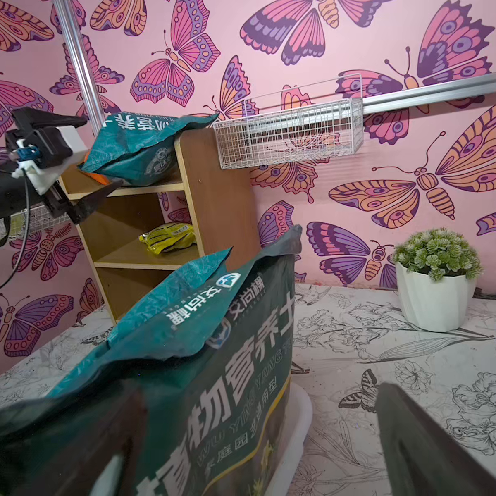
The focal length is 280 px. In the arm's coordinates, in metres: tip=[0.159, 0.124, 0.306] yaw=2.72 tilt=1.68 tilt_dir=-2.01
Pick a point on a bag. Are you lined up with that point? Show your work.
Bag: at (133, 152)
Going straight down, the gripper lands: below the image
Error right in the image ≈ -0.188 m
Error up in the image ≈ 0.370 m
Image right, in the arm's axes = (cos(yaw), sin(yaw)) = (cos(2.72), sin(2.72)) = (-0.912, 0.409)
Image up, in the arm's axes = (-sin(yaw), cos(yaw)) = (-0.409, -0.912)
Move = error right × image right + error up × image up = -0.188 × (-0.912, 0.409) + 0.370 × (-0.409, -0.912) = (0.020, -0.414) m
New position = tip + move = (0.159, 0.124) + (0.020, -0.414) = (0.179, -0.290) m
Distance to move = √(0.020² + (-0.414)²) = 0.414 m
Lined up (within 0.02 m)? 0.414 ≥ 0.02, so no
